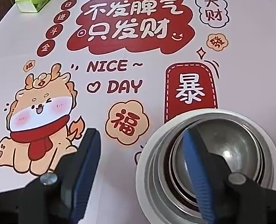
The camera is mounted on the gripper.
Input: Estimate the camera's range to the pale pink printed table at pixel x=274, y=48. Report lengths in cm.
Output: about 44.6 centimeters
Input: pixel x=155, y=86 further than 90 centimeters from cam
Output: no
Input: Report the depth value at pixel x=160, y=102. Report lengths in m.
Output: about 0.436 meters
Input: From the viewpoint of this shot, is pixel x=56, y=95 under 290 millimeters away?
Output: no
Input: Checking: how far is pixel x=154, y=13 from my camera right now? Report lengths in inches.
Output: about 22.7 inches
